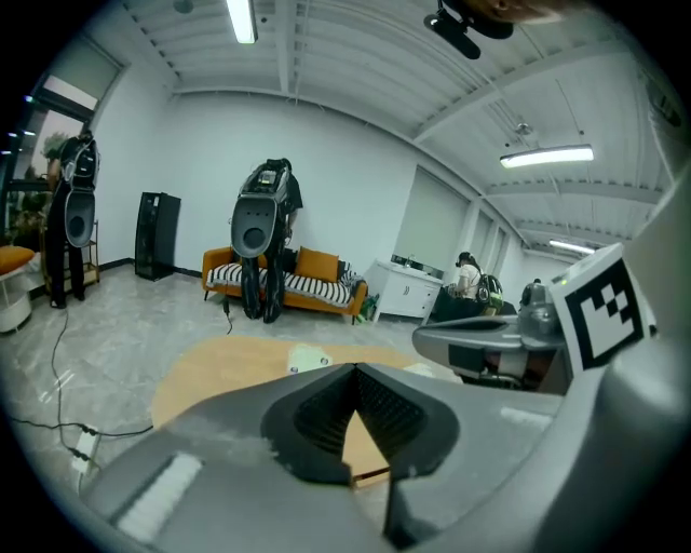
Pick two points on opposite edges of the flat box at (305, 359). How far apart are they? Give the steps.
Actual size: about 15.8 cm
Opposite edges: (288, 359), (332, 359)
Size in the image = 332 - 288 = 44 px
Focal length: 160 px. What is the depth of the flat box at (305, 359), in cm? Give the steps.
Distance = focal length * actual size / size in the image = 160 * 15.8 / 44 = 57.5 cm
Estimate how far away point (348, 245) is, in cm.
217.0
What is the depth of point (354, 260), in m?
2.255
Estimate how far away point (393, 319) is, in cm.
235.8
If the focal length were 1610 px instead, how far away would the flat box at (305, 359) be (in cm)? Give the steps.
Distance = focal length * actual size / size in the image = 1610 * 15.8 / 44 = 578.1 cm
